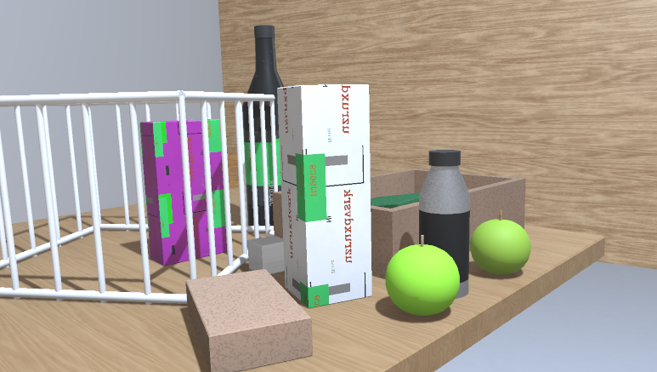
The block at (266,254) to the box at (325,191), how far? Give it in cm. Answer: 14.3cm.
How far away from the viewer does the bottle at (446,211) sit? Give it in cm. Answer: 49.3cm.
Find the distance between the block at (266,254) and the camera. Give it in cm. Answer: 59.1cm.
How distant is the bottle at (446,211) from the surface at (336,125)? Give it in cm. Answer: 13.0cm.
distance the surface at (166,292) and the surface at (339,298)
Give it in cm. Answer: 18.2cm.
Roughly how far is the surface at (223,173) from the surface at (533,346) in the actual scene? Give it in cm. Answer: 219.1cm.
How far is the surface at (533,346) from me, looking through this camera? Give it in cm. Answer: 237.0cm.
What distance is the box at (325,191) from the camera at? Give it in cm. Answer: 48.5cm.
